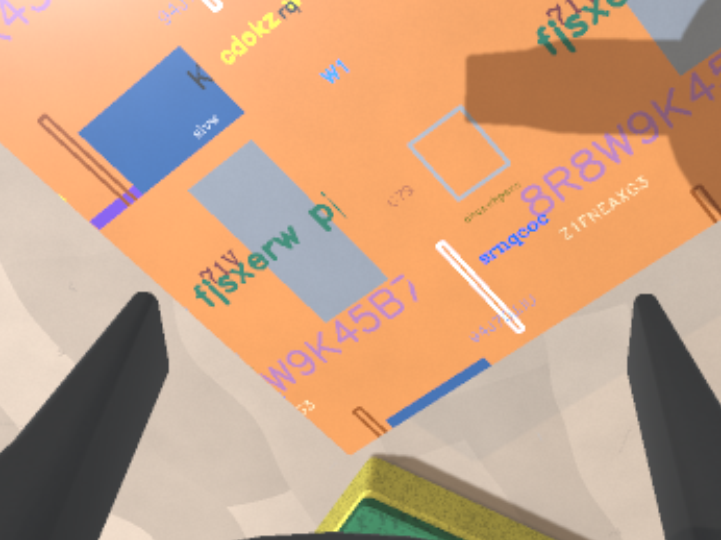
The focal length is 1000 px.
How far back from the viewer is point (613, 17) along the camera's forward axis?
0.221 m

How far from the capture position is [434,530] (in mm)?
325

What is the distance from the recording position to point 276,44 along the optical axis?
23.5cm

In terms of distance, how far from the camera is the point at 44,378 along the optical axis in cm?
33.8

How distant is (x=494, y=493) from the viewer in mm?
343

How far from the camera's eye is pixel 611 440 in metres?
0.326

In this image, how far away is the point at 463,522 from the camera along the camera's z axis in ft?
1.096

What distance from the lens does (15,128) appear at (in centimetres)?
25.4

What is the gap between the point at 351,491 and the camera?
0.339 m
